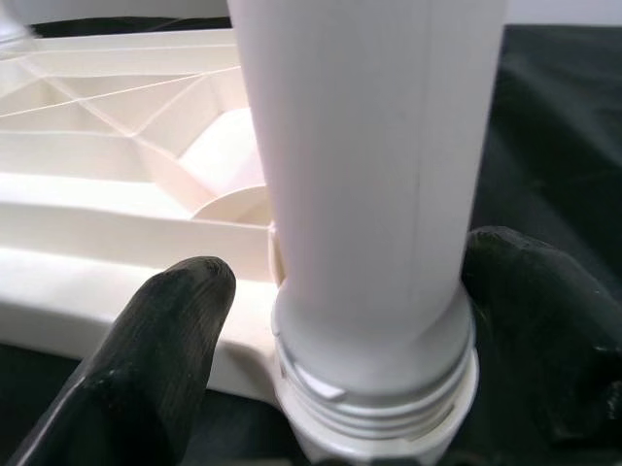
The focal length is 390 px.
Give me the range from the camera to pixel x=367, y=296. -> 2.6in
How far away from the viewer does the leg at pixel x=369, y=145 sit? -> 2.0in
Assess if pixel x=588, y=151 is at a larger distance from the camera than the threaded socket at pixel x=377, y=447. Yes or no? -> Yes
How far from the camera would you say pixel x=307, y=351 is? -> 3.2in
